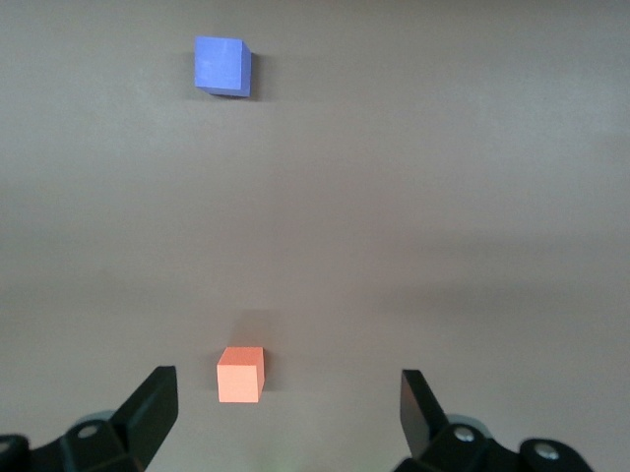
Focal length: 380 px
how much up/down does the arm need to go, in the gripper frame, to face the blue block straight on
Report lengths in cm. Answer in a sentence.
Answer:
The vertical component of the blue block's offset from the gripper axis, in the wrist image, is 24.8 centimeters up.
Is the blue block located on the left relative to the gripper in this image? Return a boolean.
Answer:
true
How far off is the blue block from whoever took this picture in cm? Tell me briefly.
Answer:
The depth of the blue block is 47.9 centimeters.
